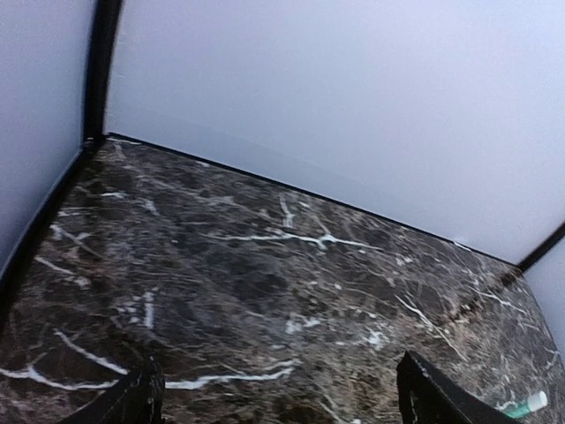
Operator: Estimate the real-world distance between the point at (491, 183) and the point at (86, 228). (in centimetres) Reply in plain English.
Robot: Going straight from the point at (491, 183) to the point at (86, 228) covers 71 centimetres.
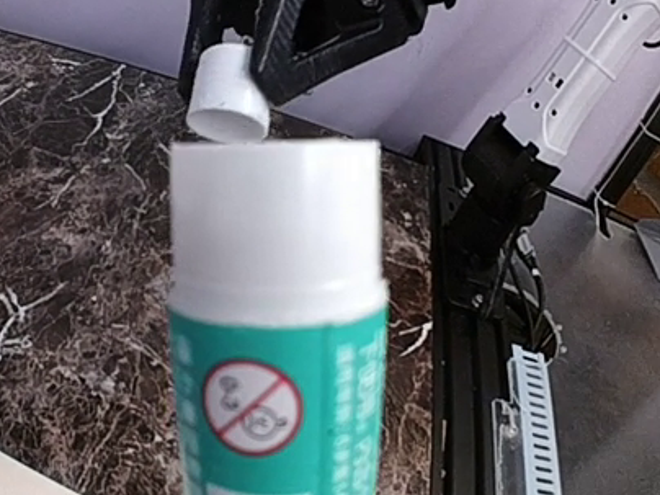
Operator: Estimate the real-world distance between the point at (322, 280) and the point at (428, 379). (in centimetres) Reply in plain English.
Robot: Going straight from the point at (322, 280) to the point at (428, 379) covers 43 centimetres.
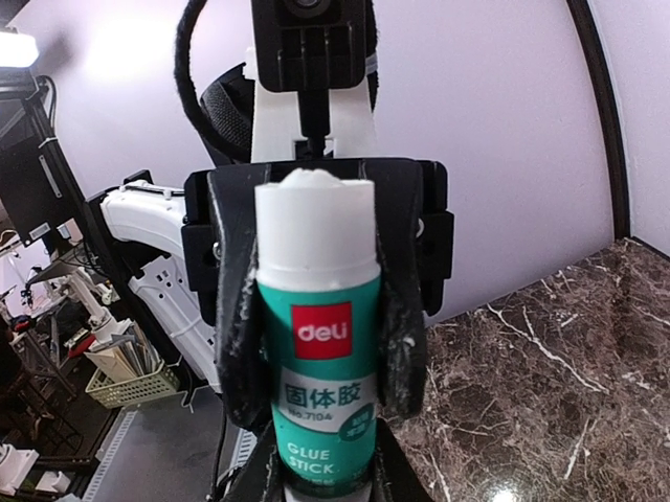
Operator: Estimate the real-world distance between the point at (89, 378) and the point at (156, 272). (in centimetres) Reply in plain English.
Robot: Going straight from the point at (89, 378) to the point at (156, 272) covers 335 centimetres.
